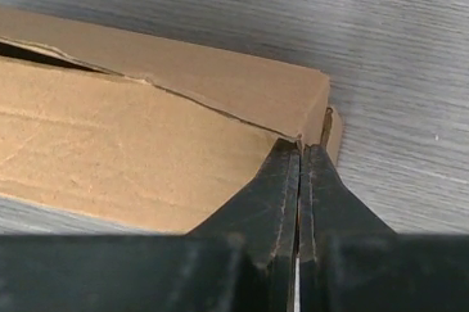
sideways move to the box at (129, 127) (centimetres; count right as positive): -6
